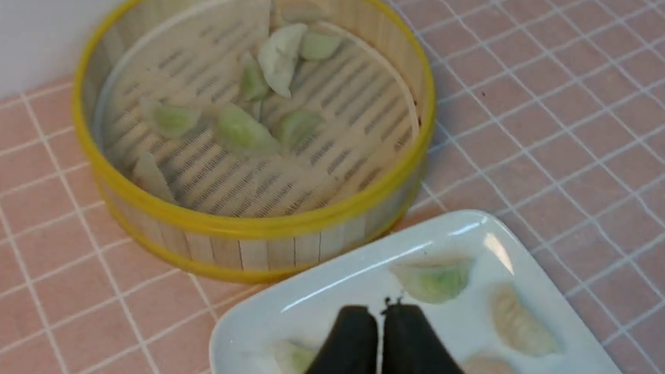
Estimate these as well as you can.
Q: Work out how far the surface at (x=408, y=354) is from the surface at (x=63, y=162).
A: 47.5 cm
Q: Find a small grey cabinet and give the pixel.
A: Can't see any small grey cabinet
